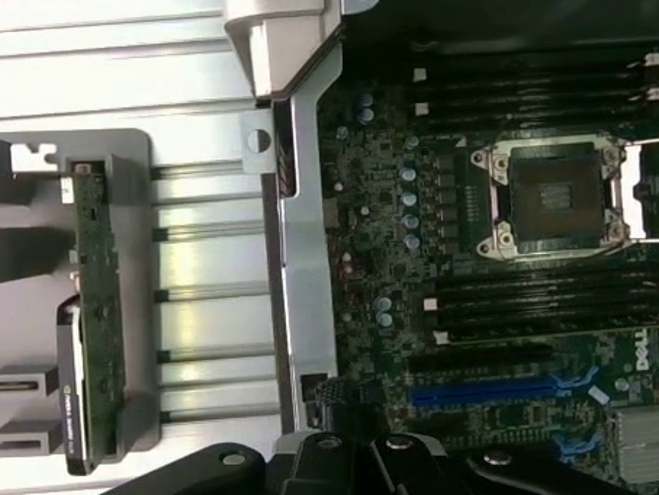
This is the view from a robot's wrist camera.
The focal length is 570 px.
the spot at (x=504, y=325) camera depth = 35.6 centimetres
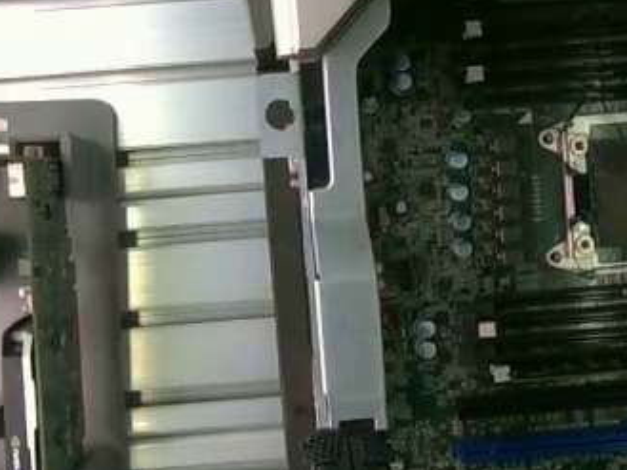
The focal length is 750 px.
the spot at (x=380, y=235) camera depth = 35.3 centimetres
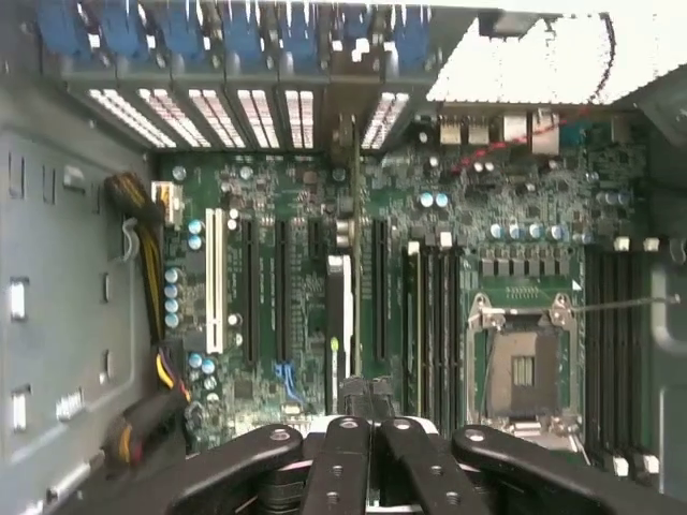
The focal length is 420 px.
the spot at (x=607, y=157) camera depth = 28.4 centimetres
